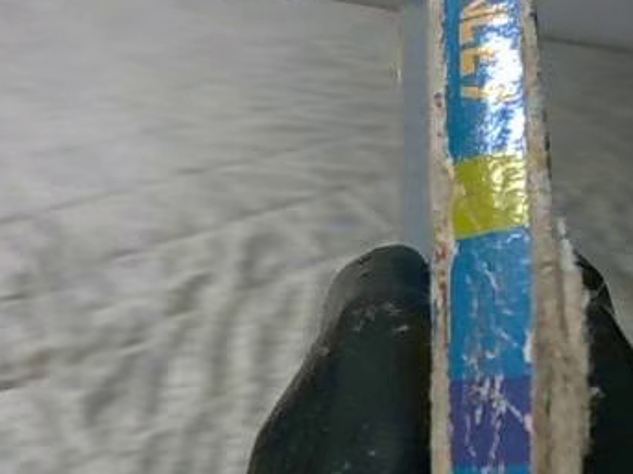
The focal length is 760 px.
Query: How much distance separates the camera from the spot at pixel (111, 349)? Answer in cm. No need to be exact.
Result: 60 centimetres
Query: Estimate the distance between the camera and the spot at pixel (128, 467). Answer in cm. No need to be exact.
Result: 52 centimetres
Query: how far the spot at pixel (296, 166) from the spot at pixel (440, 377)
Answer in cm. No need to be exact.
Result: 80 centimetres
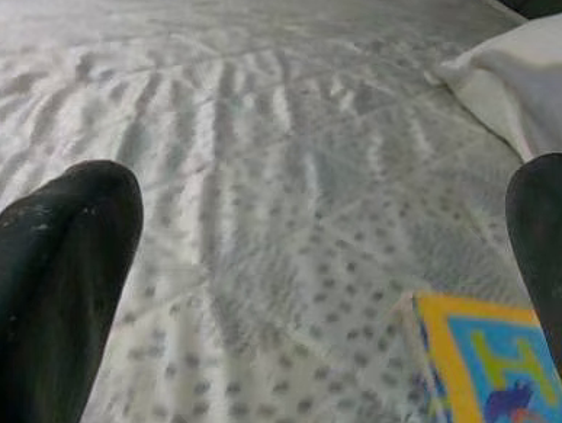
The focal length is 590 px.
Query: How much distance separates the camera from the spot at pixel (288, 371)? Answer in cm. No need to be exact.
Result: 30 centimetres
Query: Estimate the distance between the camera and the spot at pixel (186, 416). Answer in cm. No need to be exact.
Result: 27 centimetres
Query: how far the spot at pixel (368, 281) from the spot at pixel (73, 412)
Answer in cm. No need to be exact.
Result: 30 centimetres
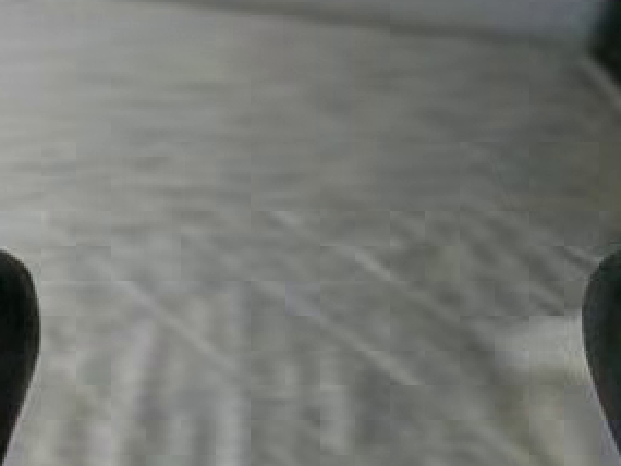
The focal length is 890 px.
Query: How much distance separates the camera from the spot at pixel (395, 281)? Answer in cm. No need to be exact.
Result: 74 centimetres
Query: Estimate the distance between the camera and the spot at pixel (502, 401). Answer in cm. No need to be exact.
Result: 63 centimetres
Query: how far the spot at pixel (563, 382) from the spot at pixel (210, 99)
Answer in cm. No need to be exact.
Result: 55 centimetres
